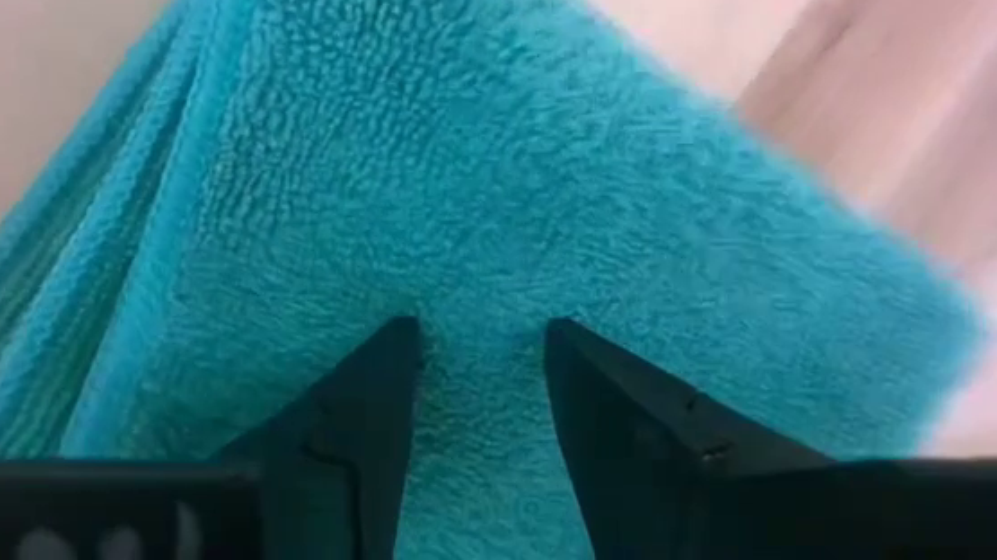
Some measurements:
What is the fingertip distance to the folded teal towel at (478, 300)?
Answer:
0.7 cm
